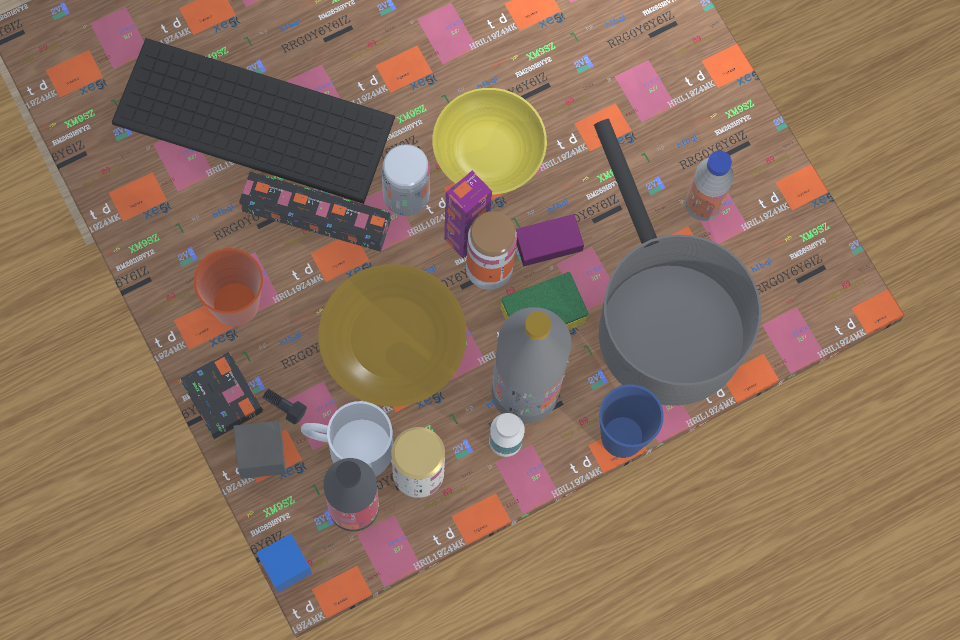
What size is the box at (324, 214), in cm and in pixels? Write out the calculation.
Actual span: about 19.8 cm
Opposite edges: (243, 190), (386, 232)
Apparent span = sqrt((386 - 243)^2 + (232 - 190)^2) = 149 px
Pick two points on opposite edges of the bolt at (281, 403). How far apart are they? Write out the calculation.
Actual span: about 5.8 cm
Opposite edges: (265, 392), (301, 416)
Apparent span = sqrt((301 - 265)^2 + (416 - 392)^2) = 43 px
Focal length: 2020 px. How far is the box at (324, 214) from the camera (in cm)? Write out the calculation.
Distance from the camera = focal length * actual span / apparent span = 2020 * 19.8 / 149 = 268.4 cm
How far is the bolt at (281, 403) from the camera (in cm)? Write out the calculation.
Distance from the camera = focal length * actual span / apparent span = 2020 * 5.8 / 43 = 272.5 cm
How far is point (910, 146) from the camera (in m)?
3.77
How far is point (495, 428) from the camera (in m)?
2.55
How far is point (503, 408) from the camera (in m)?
2.59
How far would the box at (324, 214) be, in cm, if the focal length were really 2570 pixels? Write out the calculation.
Distance from the camera = focal length * actual span / apparent span = 2570 * 19.8 / 149 = 341.5 cm
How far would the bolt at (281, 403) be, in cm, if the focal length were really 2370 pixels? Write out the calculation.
Distance from the camera = focal length * actual span / apparent span = 2370 * 5.8 / 43 = 319.7 cm
